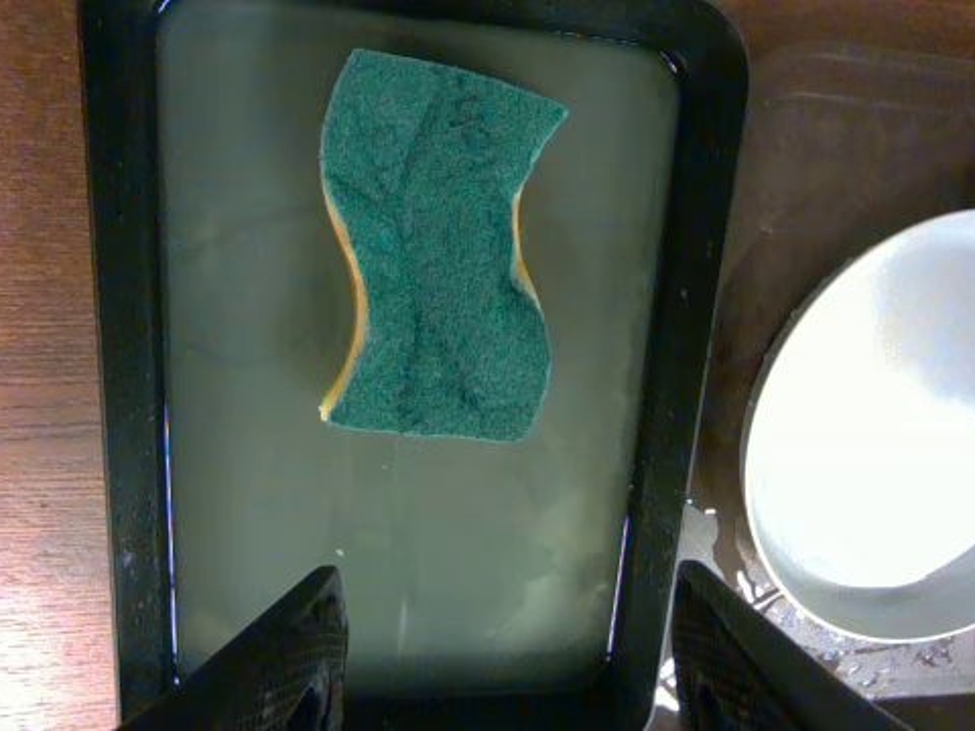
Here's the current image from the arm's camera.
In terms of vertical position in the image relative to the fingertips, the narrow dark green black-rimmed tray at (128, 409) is further up.
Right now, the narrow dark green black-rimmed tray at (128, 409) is 16 cm from the gripper tips.
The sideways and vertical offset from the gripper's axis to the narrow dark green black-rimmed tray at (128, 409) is 12 cm left and 3 cm down.
